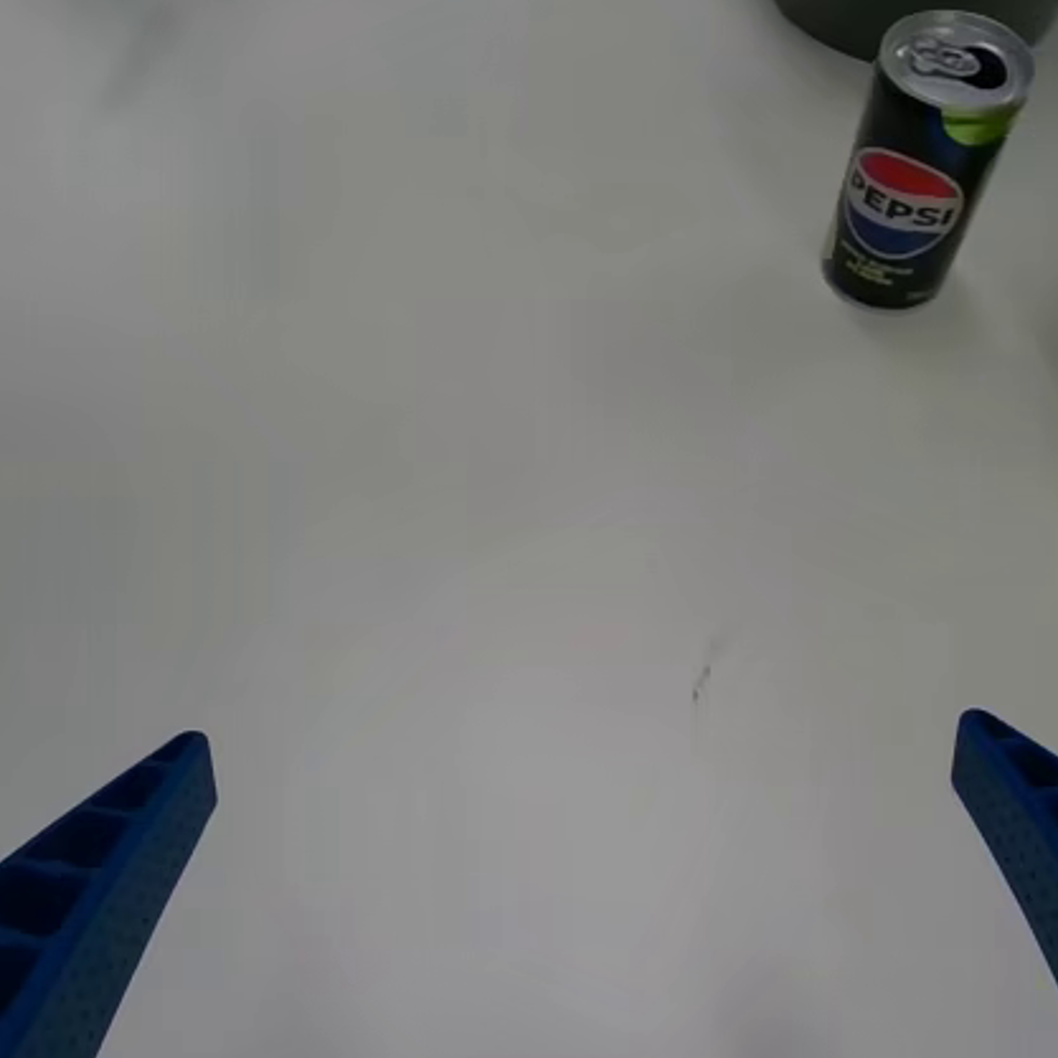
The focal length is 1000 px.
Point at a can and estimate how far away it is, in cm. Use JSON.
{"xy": [937, 110], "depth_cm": 32.8}
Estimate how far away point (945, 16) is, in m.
0.348
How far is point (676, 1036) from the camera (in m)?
0.265
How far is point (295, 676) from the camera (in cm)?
31.1
